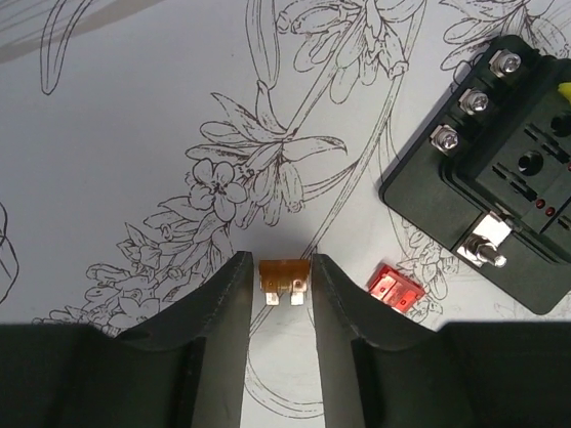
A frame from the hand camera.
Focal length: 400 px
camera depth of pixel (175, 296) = 6 in
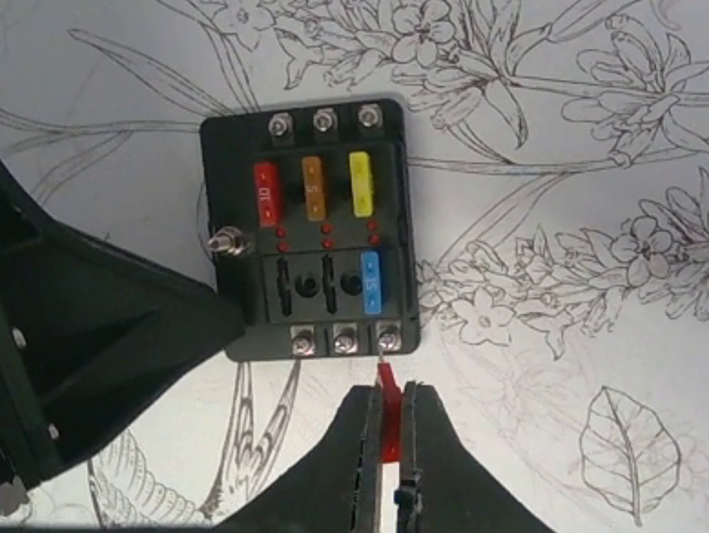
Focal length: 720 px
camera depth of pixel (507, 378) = 10 in
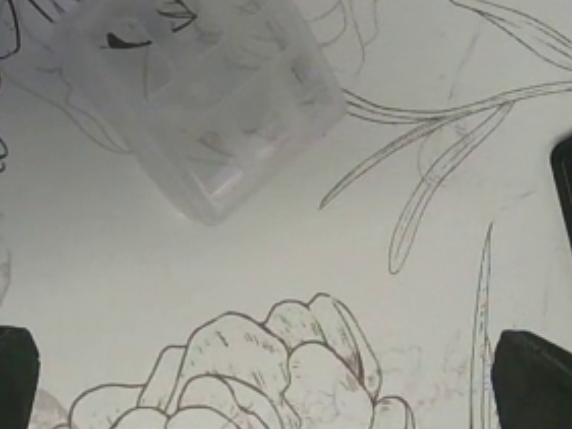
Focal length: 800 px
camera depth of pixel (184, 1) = 8 in
